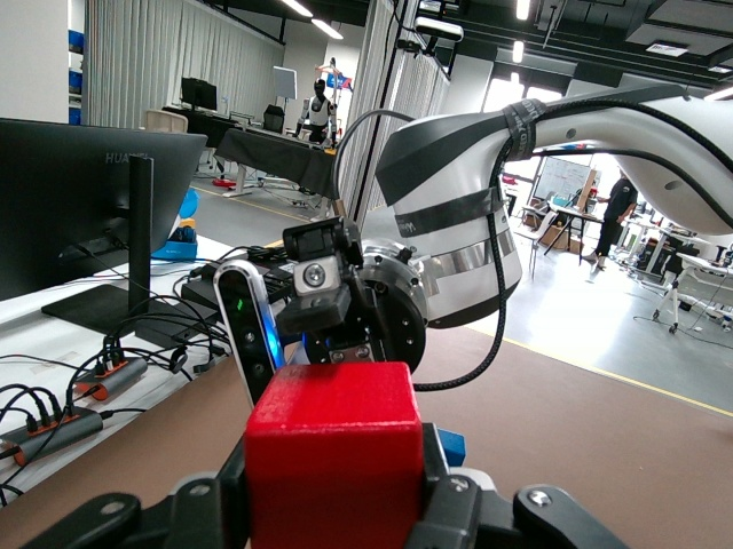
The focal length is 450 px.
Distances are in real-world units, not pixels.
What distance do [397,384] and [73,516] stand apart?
94 millimetres

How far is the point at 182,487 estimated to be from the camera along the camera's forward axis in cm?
11.4

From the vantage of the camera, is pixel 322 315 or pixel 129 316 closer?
pixel 322 315

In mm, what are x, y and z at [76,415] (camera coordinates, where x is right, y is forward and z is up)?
(-420, 629, -195)

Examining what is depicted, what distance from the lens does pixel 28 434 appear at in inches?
22.90

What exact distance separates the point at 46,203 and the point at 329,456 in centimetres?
82.6

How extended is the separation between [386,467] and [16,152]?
773mm

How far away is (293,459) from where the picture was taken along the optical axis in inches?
4.83

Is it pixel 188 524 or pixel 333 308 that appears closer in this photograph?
pixel 188 524

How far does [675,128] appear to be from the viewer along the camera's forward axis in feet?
1.174

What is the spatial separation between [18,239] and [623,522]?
108.0 cm

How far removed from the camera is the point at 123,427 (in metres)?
0.654

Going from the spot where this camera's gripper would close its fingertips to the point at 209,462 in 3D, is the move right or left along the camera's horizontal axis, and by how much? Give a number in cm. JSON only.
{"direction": "left", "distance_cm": 22.0}

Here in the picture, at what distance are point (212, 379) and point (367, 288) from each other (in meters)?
0.644

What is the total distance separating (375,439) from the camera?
12.3 centimetres

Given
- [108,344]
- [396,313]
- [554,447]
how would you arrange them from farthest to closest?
[554,447]
[108,344]
[396,313]

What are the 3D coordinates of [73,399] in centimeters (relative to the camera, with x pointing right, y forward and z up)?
(-43.9, 65.2, -17.9)

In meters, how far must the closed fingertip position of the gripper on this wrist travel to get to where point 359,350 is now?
0.097

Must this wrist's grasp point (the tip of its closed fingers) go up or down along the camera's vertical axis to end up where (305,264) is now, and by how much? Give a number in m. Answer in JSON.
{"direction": "up", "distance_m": 0.069}

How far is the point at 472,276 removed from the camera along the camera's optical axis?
37.5cm

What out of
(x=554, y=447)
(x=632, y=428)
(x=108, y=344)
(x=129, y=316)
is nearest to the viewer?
(x=108, y=344)

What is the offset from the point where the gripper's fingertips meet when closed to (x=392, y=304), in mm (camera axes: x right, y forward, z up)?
(26, 145, 45)

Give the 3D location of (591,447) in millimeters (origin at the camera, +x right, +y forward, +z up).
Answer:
(447, 889, -340)

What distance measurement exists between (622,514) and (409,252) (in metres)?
0.667

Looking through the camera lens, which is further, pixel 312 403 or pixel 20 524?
pixel 20 524

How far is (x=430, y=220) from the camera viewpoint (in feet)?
1.223

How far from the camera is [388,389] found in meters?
0.147
